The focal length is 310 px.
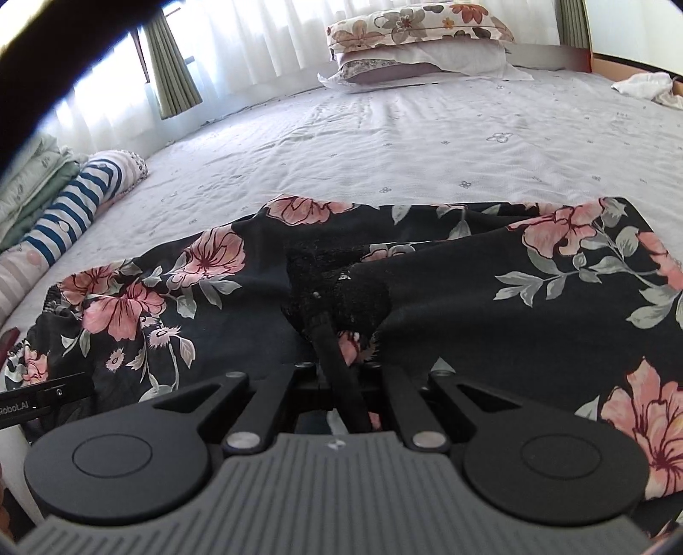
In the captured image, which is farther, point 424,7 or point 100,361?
point 424,7

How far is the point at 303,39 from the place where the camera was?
4.291 feet

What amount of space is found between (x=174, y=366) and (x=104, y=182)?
807 millimetres

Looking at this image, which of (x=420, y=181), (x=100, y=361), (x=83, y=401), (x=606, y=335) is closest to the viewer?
(x=606, y=335)

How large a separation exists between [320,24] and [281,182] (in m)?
1.402

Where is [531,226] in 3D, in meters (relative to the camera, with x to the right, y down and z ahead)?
(0.145, -0.033, 0.204)

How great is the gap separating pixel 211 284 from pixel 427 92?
0.912 meters

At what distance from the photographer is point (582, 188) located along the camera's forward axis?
0.253 m

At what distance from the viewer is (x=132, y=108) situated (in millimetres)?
1228

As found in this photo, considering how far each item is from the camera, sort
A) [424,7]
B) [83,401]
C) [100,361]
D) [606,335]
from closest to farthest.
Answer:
[606,335] → [83,401] → [100,361] → [424,7]

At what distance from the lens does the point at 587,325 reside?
13.6 cm

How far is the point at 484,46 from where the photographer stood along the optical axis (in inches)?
34.40

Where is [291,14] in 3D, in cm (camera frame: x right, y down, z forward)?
(-23.0, -130.5, 122.1)

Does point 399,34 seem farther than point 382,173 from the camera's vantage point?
Yes

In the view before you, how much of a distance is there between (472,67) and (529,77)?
0.228m

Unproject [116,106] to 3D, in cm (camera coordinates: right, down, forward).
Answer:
(-106.4, -79.4, 111.7)

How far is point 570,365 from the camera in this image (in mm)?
126

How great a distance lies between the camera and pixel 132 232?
1.454ft

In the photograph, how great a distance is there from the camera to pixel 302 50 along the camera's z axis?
4.410 feet

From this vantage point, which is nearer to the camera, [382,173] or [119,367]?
[119,367]

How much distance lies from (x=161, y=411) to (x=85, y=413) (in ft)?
0.692

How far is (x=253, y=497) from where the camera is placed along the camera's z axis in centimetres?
4.0

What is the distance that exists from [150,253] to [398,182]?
0.291 m
